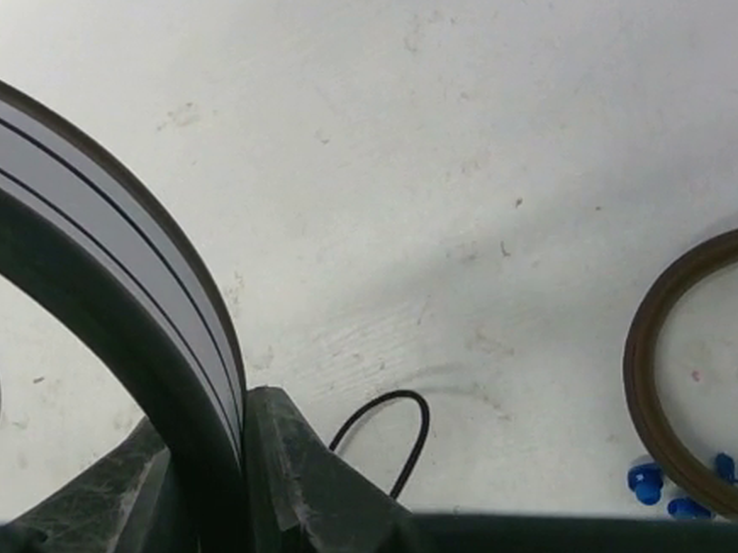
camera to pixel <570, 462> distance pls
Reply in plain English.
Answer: Seen from the camera, pixel <570, 462> lies at a depth of 0.432 metres.
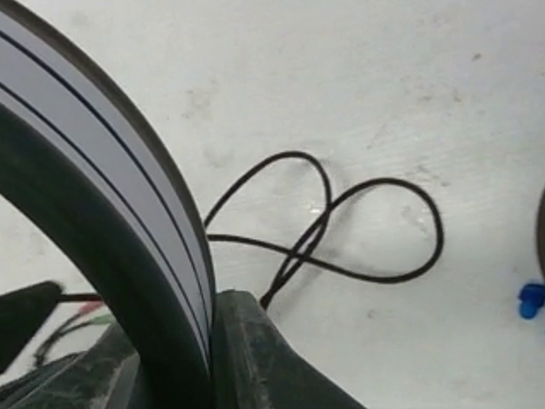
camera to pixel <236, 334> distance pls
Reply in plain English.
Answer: Seen from the camera, pixel <236, 334> lies at a depth of 0.105 metres.
